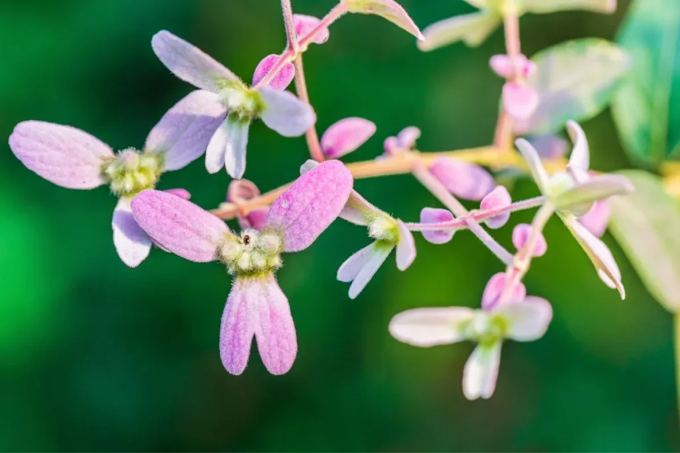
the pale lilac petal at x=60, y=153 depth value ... 209mm.
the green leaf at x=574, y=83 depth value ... 261mm.
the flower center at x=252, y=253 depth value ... 204mm.
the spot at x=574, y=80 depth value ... 261mm.
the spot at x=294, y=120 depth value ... 190mm.
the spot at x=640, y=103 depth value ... 286mm.
